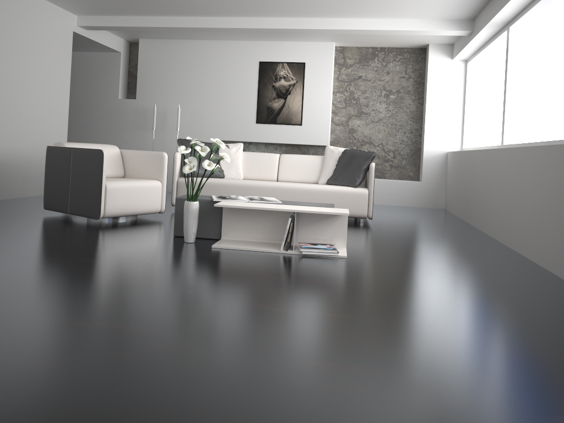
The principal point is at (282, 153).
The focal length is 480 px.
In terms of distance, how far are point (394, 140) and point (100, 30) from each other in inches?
187

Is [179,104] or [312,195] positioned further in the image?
[179,104]

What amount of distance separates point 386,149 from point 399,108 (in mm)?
677

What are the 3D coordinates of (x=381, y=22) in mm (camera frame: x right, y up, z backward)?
(1281, 1672, -6215)

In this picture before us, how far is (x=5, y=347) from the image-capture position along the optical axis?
165 centimetres

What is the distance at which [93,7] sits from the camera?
640 centimetres

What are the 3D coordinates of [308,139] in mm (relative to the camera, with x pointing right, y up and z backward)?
(414, 217, -7677)

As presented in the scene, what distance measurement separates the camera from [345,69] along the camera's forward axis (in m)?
7.88

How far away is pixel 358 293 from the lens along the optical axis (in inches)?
99.7

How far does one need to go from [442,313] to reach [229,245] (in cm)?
169

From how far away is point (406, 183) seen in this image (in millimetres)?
7437

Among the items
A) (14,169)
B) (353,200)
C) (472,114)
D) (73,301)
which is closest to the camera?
(73,301)

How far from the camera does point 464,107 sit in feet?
23.9

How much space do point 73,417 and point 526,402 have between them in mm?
1290

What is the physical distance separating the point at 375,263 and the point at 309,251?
455mm

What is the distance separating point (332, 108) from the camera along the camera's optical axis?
7.90 metres

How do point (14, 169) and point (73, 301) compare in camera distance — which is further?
point (14, 169)

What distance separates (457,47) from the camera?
23.1ft

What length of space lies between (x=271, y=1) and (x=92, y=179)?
295 centimetres

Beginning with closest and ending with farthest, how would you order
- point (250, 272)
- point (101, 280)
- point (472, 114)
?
point (101, 280)
point (250, 272)
point (472, 114)

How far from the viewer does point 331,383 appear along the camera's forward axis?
1515 mm

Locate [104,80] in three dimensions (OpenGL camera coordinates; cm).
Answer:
(-301, 124, -822)

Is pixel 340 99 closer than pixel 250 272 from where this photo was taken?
No
